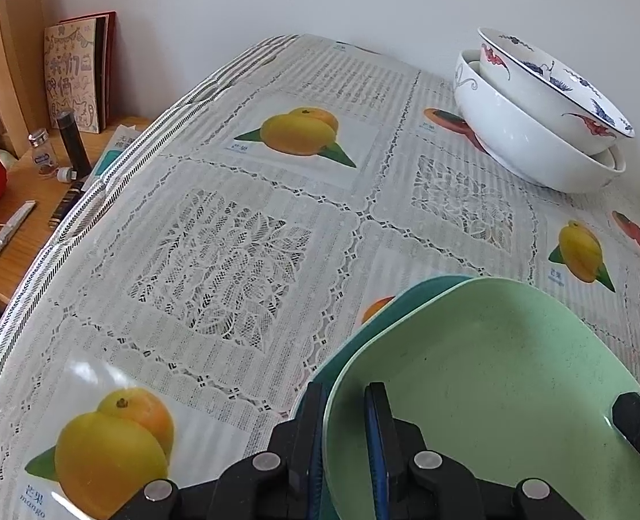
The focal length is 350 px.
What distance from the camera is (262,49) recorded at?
13.58 inches

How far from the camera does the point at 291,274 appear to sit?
0.180 m

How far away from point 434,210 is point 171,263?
0.168 m

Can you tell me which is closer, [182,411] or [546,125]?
[182,411]

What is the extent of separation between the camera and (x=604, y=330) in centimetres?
19.9

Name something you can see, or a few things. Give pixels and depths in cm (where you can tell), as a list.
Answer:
- teal plate [379, 319]
- green plate [488, 393]: 13.1 cm

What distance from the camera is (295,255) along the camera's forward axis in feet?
0.617

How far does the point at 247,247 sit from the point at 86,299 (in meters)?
0.092

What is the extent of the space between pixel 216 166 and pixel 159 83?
0.407 metres

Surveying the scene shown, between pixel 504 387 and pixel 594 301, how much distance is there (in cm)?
15.8

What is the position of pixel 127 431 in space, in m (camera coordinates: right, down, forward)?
(-0.085, 0.070, 0.122)

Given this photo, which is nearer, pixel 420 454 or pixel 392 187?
pixel 420 454

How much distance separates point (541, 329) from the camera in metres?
0.144

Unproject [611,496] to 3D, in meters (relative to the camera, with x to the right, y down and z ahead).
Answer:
(0.134, 0.104, 0.091)

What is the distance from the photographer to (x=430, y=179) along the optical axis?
0.248 meters

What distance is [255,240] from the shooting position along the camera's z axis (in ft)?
0.623

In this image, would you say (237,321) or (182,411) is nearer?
(182,411)

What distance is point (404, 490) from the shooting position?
0.065m
